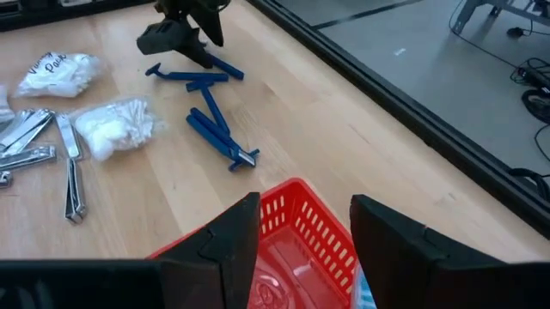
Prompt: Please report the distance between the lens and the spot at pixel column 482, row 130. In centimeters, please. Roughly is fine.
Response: 158 centimeters.

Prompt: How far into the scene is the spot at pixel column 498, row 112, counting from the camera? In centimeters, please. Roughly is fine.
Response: 168 centimeters.

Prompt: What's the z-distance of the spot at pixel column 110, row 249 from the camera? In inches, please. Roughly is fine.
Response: 10 inches.

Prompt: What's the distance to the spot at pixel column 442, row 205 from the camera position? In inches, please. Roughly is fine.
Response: 11 inches.

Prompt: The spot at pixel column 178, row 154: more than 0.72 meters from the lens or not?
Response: No.

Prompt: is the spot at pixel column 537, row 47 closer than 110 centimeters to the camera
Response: No.

